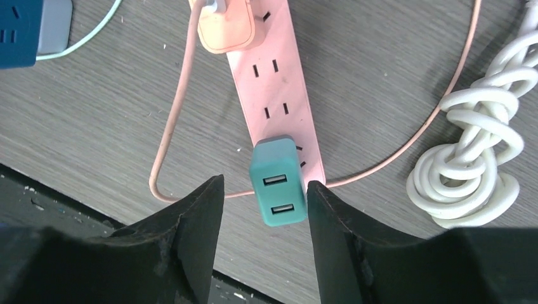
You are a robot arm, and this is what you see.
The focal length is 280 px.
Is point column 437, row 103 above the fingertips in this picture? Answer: Yes.
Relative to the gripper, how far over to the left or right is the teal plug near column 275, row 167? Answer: 0.6 cm right.
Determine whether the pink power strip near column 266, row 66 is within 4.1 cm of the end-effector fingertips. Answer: No.
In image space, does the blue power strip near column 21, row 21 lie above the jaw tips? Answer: Yes.
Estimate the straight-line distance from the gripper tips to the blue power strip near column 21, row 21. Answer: About 17.6 cm.
